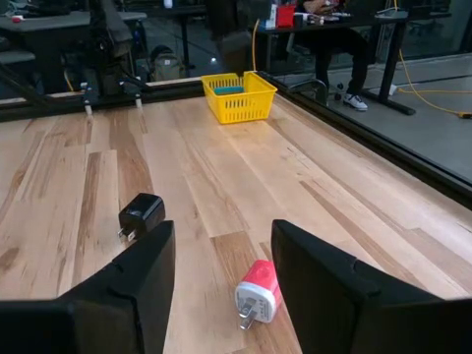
Reading the scene right to left like a line of text, which comes first, the red-and-white plug or the black adapter?
Answer: The red-and-white plug
Compared with the red-and-white plug, does the black adapter have more room between it and the photo's bottom edge?
Answer: Yes
If this photo were mirrored by mistake, on which side of the red-and-white plug would the black adapter appear, right or left?
Answer: Right
